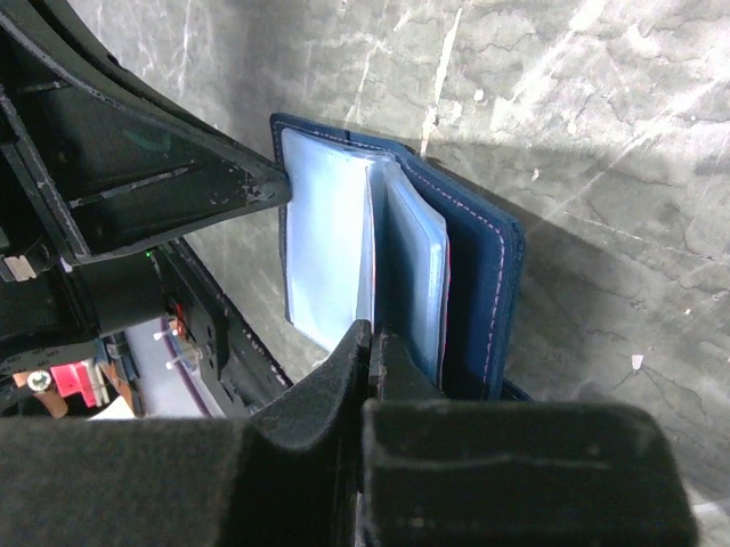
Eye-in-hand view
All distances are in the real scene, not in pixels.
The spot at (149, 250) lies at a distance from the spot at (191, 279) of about 5 cm.
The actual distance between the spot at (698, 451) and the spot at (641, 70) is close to 9 cm.
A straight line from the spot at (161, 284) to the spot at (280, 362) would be 15 cm long.
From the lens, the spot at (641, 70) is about 10 cm away.
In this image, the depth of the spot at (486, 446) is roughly 3 cm.
